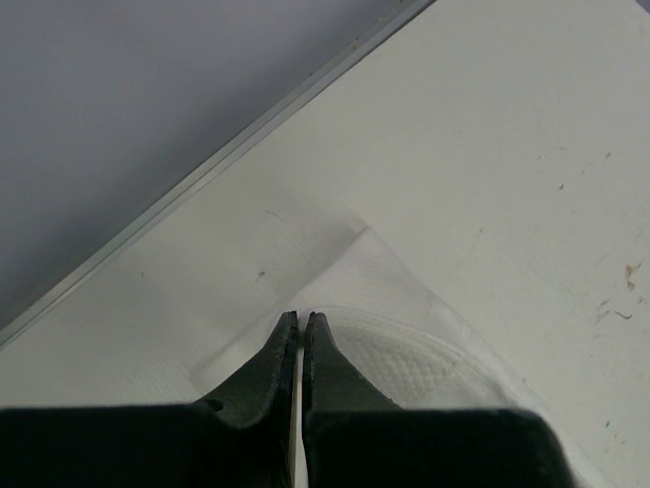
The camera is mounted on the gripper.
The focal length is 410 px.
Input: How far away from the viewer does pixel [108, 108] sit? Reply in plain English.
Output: Its depth is about 0.234 m.
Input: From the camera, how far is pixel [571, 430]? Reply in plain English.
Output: 0.316 m.
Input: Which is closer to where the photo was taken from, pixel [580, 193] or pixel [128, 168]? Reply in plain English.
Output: Pixel [128, 168] is closest.
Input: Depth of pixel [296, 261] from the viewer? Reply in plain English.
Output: About 0.317 m from the camera.
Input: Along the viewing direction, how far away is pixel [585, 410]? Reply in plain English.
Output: 0.322 m or so.
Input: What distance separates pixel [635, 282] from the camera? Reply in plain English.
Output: It's 0.352 m away.
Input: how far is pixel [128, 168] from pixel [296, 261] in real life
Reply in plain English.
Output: I'd say 0.138 m.
